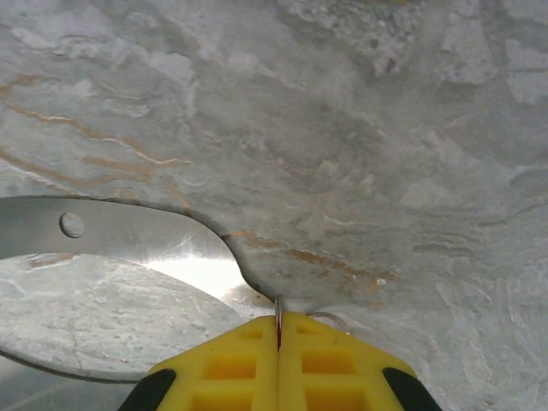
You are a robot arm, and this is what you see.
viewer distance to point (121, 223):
11 centimeters
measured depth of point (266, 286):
11 centimeters
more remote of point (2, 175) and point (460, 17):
Point (2, 175)
